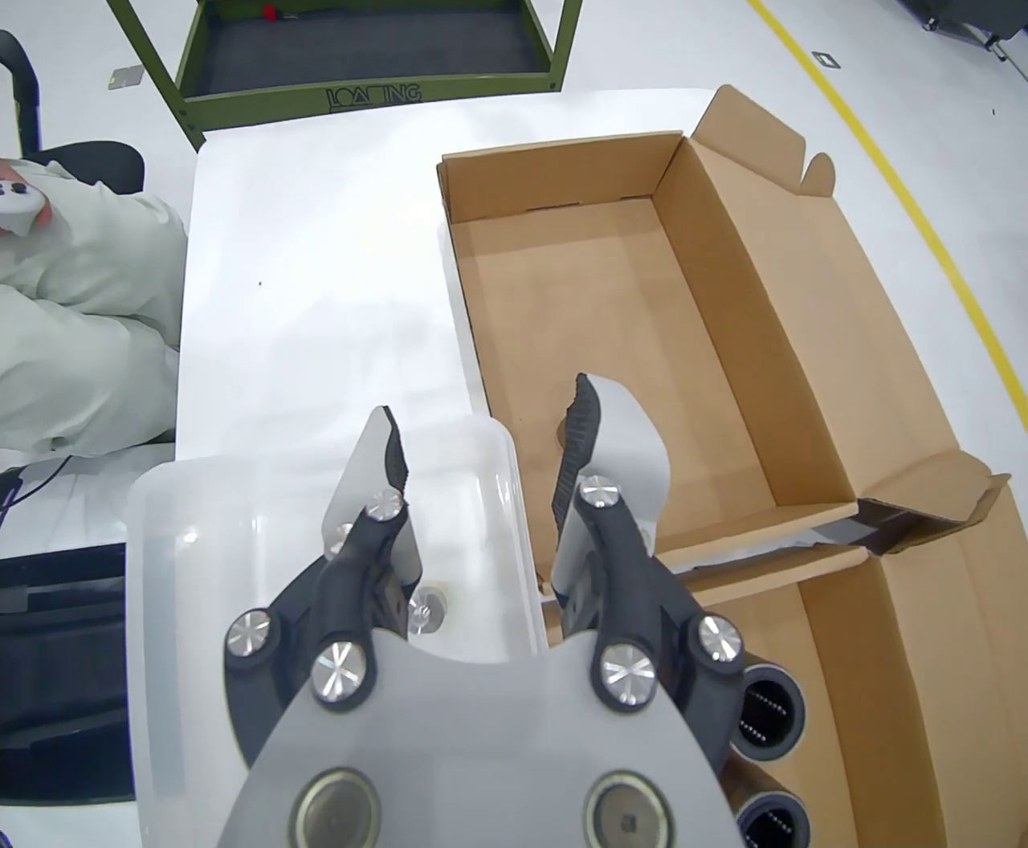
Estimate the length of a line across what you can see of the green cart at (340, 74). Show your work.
Actual size ≈ 65.0 cm
Edges: (149, 74), (564, 74)
Apparent size = 564 - 149 = 415 px
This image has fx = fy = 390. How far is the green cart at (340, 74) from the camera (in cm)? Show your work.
Depth = focal length × actual size / apparent size = 390 × 65.0 / 415 = 61.1 cm
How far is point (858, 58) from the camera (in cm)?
159.5
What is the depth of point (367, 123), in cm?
39.4
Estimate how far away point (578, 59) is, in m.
1.34
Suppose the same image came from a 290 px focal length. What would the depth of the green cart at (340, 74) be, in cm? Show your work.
Depth = focal length × actual size / apparent size = 290 × 65.0 / 415 = 45.4 cm
